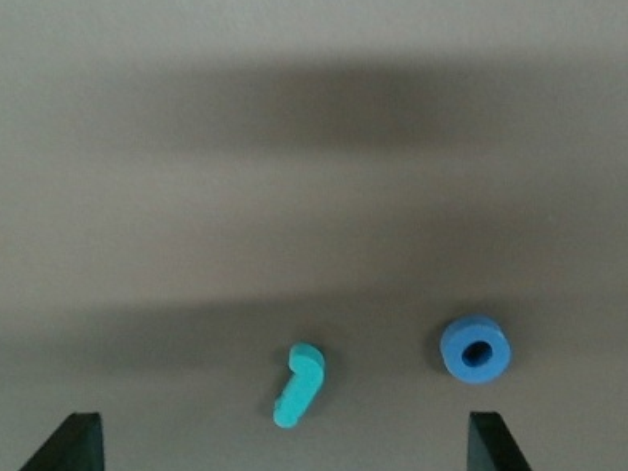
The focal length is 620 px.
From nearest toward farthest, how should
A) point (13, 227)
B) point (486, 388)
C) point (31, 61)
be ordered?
point (31, 61) < point (13, 227) < point (486, 388)

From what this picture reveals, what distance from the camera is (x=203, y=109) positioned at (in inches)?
8.10

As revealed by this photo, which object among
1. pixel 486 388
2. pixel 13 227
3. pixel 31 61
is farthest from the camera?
pixel 486 388

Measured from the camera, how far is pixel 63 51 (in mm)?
199

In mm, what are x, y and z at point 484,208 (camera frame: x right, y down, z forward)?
(60, -10, 217)

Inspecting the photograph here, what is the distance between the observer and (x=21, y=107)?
0.677 feet

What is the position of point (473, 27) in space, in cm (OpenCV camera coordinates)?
(5.2, -6.7, 19.4)

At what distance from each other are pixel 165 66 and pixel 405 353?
136 millimetres

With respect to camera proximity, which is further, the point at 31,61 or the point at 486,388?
the point at 486,388

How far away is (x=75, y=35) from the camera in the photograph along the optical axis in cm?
19.7

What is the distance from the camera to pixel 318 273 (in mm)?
227

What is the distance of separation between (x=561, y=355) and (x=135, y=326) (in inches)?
6.40

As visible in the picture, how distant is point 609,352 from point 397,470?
3.81 inches

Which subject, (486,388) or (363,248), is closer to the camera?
(363,248)

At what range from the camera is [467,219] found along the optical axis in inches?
8.61

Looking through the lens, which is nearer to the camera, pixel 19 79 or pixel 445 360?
pixel 19 79

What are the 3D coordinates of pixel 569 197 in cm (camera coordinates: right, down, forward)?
(9.0, -1.4, 21.5)

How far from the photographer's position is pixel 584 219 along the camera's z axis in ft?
0.71

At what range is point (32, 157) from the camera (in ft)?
0.70

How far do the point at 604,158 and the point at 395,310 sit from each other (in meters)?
0.09

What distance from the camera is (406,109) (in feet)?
0.67

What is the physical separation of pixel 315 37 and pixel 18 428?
0.634ft

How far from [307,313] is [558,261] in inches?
3.69
